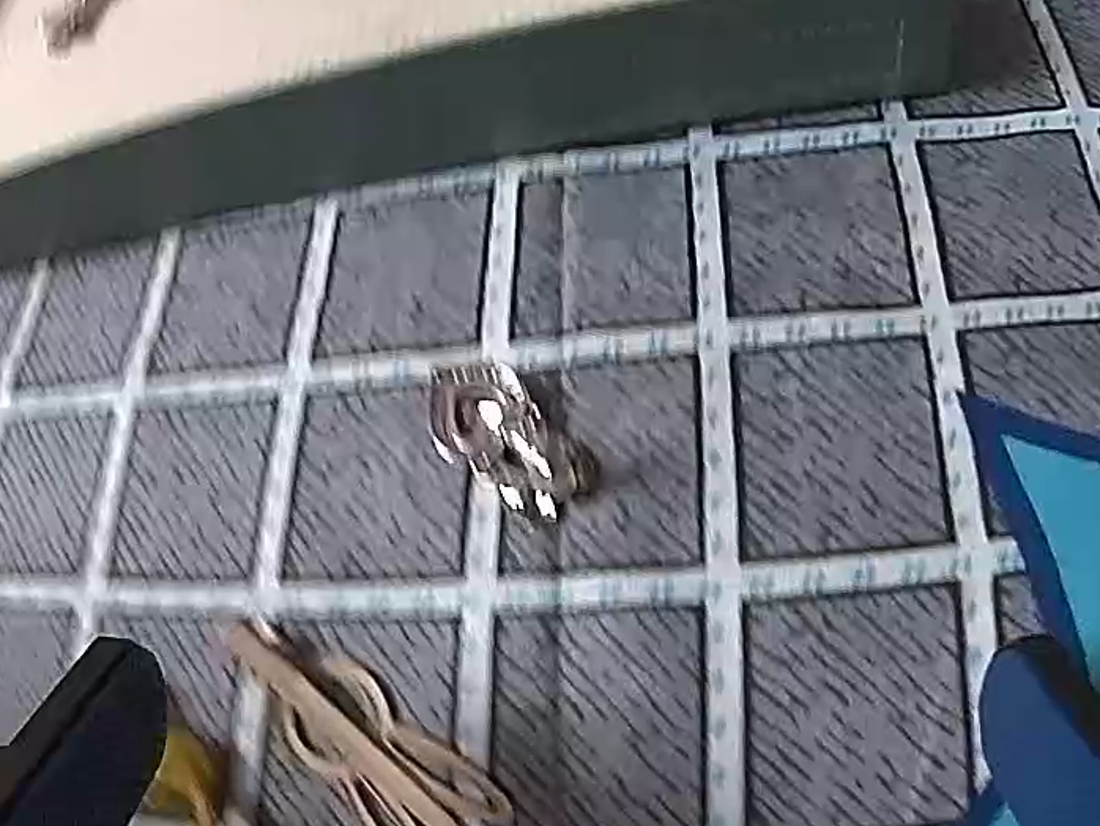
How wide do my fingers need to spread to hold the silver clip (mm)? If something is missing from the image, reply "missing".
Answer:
21 millimetres
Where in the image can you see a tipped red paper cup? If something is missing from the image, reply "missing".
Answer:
missing
